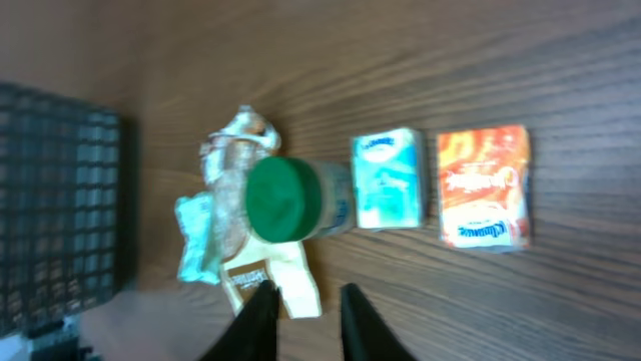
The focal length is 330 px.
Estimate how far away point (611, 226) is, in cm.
18.3
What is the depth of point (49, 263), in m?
0.486
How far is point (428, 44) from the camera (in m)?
0.254
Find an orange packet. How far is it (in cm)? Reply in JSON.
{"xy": [484, 154], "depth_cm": 20.0}
